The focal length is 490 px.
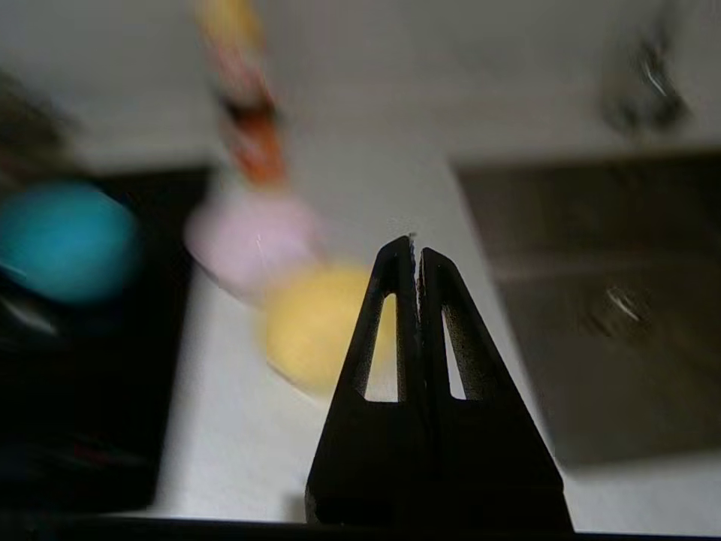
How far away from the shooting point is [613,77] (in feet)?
2.250

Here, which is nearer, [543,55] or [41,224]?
[41,224]

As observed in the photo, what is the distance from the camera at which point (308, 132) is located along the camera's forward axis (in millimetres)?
676

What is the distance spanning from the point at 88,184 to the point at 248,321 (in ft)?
1.015

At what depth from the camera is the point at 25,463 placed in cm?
37.1

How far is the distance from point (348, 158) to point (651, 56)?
40.1 centimetres

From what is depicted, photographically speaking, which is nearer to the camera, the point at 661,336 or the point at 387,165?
the point at 661,336

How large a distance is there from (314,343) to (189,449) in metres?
0.133

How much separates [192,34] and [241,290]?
13.87 inches

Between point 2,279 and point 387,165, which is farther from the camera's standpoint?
point 387,165

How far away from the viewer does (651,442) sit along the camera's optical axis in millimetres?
373

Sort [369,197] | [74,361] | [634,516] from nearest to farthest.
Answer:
1. [634,516]
2. [74,361]
3. [369,197]

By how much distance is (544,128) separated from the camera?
2.236 feet

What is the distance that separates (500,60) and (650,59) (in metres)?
0.183

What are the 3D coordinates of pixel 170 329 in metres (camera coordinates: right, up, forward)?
(-0.177, -0.055, 0.456)

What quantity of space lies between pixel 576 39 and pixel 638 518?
58.7 cm

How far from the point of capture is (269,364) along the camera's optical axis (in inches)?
17.00

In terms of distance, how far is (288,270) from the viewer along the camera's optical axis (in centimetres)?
49.9

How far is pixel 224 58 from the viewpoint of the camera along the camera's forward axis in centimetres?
48.3

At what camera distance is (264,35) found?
2.053 ft

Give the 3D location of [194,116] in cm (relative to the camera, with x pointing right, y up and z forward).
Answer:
(-22.8, 21.2, 67.7)

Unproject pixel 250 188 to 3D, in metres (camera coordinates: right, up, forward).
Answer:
(-0.133, 0.099, 0.593)

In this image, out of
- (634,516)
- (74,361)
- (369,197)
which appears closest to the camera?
(634,516)
